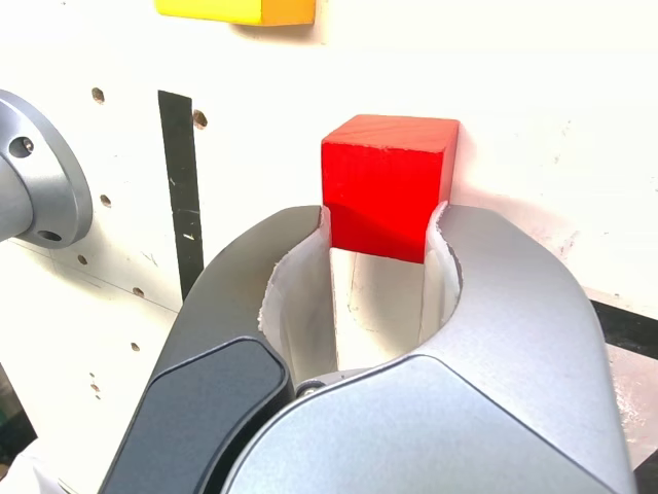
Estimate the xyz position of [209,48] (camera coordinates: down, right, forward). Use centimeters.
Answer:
(-8.7, -5.1, 17.4)

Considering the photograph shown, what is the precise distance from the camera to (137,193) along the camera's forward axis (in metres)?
0.236

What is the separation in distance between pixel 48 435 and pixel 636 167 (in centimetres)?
67.6

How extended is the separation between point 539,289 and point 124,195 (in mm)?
234

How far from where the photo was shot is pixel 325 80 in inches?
6.36

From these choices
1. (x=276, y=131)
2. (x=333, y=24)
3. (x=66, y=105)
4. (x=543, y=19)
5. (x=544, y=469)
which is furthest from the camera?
(x=66, y=105)

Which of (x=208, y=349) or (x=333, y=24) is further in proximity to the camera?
(x=333, y=24)

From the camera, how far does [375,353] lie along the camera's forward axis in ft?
0.737

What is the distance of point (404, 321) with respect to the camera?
0.675 ft

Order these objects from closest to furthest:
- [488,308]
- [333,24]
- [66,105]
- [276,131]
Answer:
1. [488,308]
2. [333,24]
3. [276,131]
4. [66,105]

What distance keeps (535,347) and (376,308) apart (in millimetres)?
145

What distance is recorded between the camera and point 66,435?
503 mm

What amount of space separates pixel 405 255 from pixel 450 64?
7.1cm

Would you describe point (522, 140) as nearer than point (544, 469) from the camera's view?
No

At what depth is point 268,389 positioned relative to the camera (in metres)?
0.066

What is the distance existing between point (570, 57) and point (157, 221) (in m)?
0.217

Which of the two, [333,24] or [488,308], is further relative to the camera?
[333,24]

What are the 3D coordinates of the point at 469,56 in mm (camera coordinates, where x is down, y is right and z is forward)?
(-66, 50, 138)

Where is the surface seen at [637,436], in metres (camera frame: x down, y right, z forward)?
(0.088, 0.146, 0.186)

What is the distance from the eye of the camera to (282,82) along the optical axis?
0.169m

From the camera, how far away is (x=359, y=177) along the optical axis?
12.7 centimetres

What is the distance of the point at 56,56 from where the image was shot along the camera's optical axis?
0.684ft

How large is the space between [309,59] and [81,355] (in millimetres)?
354
